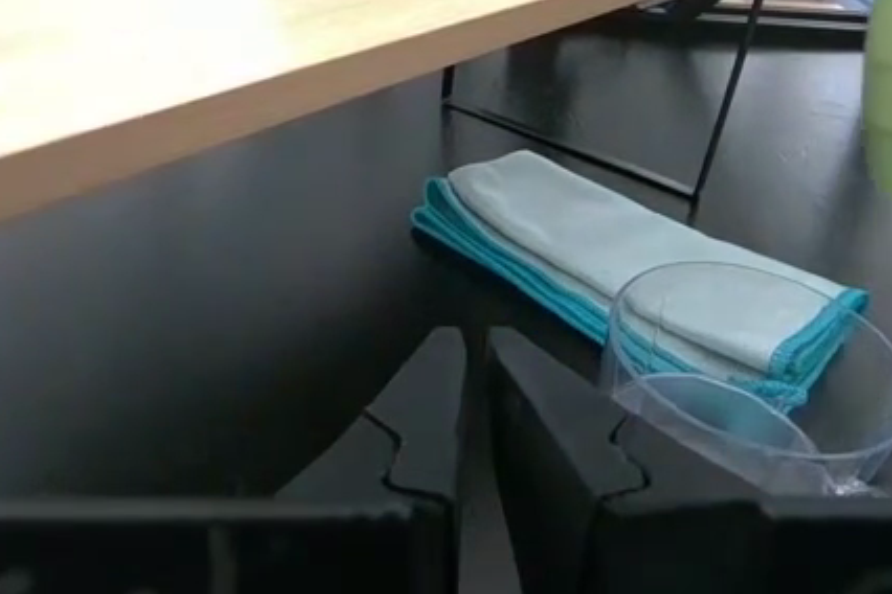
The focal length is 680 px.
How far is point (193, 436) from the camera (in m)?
0.251
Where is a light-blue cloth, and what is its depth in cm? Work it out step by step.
Location: (555, 231)
Edge pixels: (425, 194), (829, 363)
Span in pixels = sqrt((829 - 425)^2 + (363 - 194)^2) = 438 px
True span ≈ 20.2 cm
Distance from the camera = focal length * true span / span in pixels = 680 * 20.2 / 438 = 31.4 cm
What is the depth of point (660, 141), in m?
0.471
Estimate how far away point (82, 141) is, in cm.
12.6
